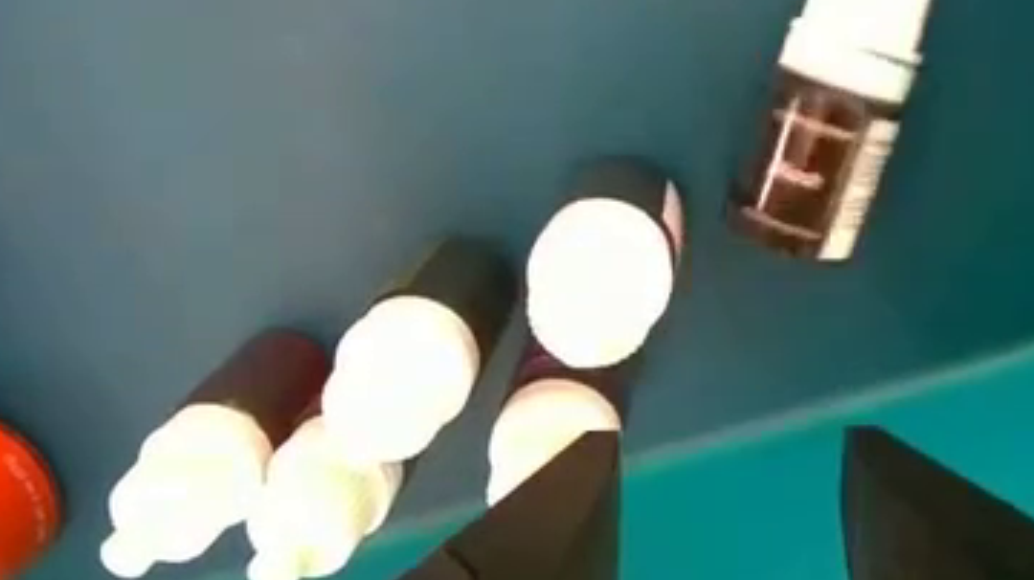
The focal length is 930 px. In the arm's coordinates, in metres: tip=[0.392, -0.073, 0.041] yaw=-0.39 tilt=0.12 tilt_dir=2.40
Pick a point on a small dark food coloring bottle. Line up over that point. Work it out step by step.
Small dark food coloring bottle: at (802, 190)
Where the gripper would land: (747, 352)
Error right in the image: about 0.007 m
Error up in the image: about 0.029 m
Image right, in the arm's axes = (cos(yaw), sin(yaw)) = (cos(-0.39), sin(-0.39)) = (0.925, -0.380)
Image up, in the arm's axes = (-sin(yaw), cos(yaw)) = (0.380, 0.925)
Move = error right * image right + error up * image up = 0.007 * (0.925, -0.380) + 0.029 * (0.380, 0.925) = (0.017, 0.024) m
New position = tip + move = (0.392, -0.073) + (0.017, 0.024) = (0.409, -0.049) m
Length of the move = sqrt(0.017^2 + 0.024^2) = 0.029 m
Lined up before moving (within 0.02 m)? 0.029 >= 0.02, so no
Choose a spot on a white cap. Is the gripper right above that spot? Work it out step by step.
White cap: at (323, 503)
Where the gripper would land: (747, 352)
Error right in the image: about -0.053 m
Error up in the image: about -0.008 m
Image right, in the arm's axes = (cos(yaw), sin(yaw)) = (cos(-0.39), sin(-0.39)) = (0.925, -0.380)
Image up, in the arm's axes = (-sin(yaw), cos(yaw)) = (0.380, 0.925)
Move = error right * image right + error up * image up = -0.053 * (0.925, -0.380) + (-0.008) * (0.380, 0.925) = (-0.052, 0.013) m
New position = tip + move = (0.392, -0.073) + (-0.052, 0.013) = (0.340, -0.060) m
Length of the move = sqrt((-0.052)^2 + 0.013^2) = 0.054 m
Lined up (within 0.02 m)? 0.054 >= 0.02, so no
